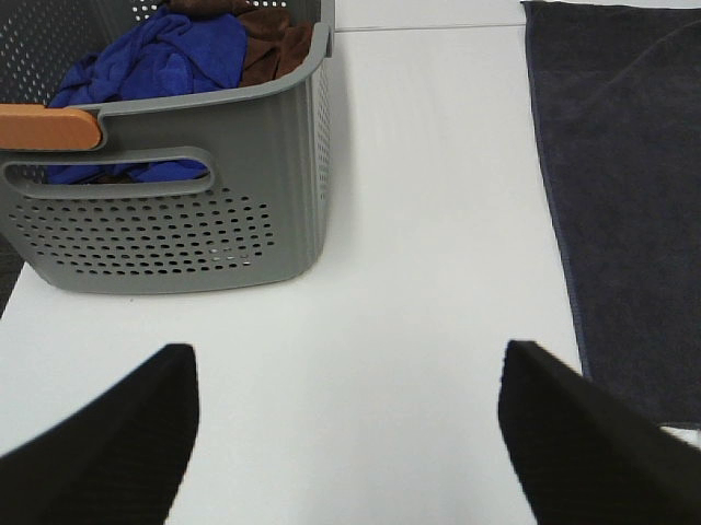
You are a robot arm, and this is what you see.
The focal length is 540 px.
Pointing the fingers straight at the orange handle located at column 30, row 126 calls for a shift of 0.16 m left and 0.03 m up.
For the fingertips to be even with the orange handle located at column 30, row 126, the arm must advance 0.19 m.
